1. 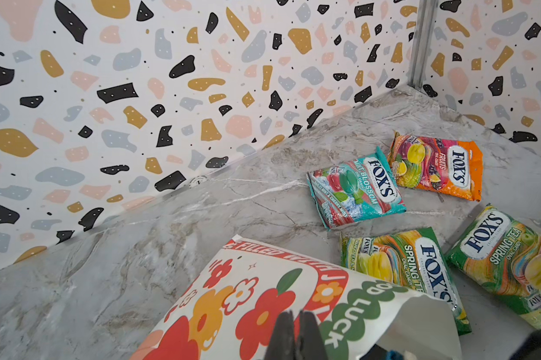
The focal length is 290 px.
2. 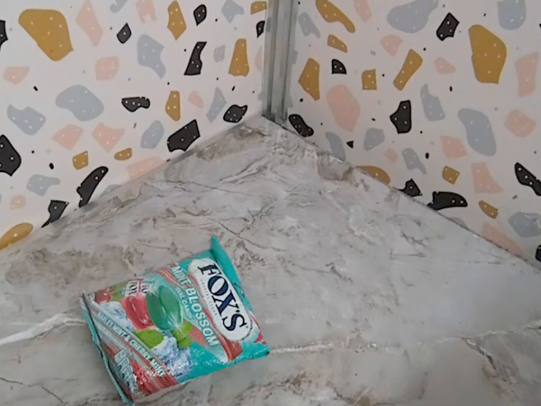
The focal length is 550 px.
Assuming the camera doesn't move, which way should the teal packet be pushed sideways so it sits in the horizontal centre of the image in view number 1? left
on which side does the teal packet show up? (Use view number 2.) left
